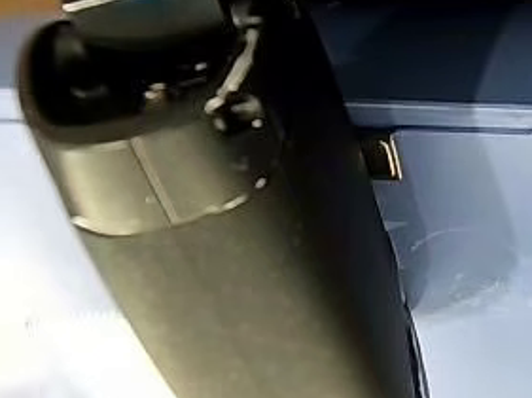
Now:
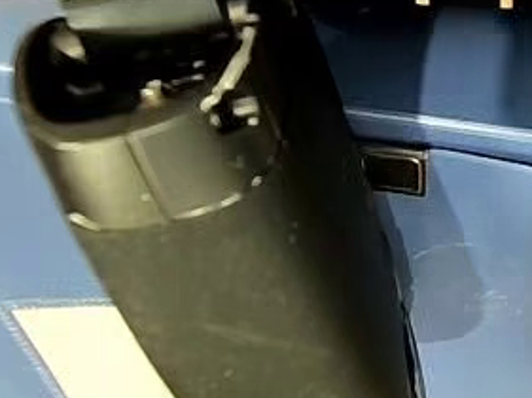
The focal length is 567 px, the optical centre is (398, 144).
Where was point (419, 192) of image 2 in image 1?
moved
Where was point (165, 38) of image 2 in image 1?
on the gripper
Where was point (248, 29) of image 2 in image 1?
on the gripper
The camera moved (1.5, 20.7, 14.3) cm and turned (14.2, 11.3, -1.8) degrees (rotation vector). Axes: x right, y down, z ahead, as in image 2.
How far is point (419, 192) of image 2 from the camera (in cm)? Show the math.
In image 1: it moved, so can't triangulate
Depth ≈ 9.2 cm
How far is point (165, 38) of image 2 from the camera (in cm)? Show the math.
In image 1: it moves with the camera, so can't triangulate
Depth ≈ 6.2 cm
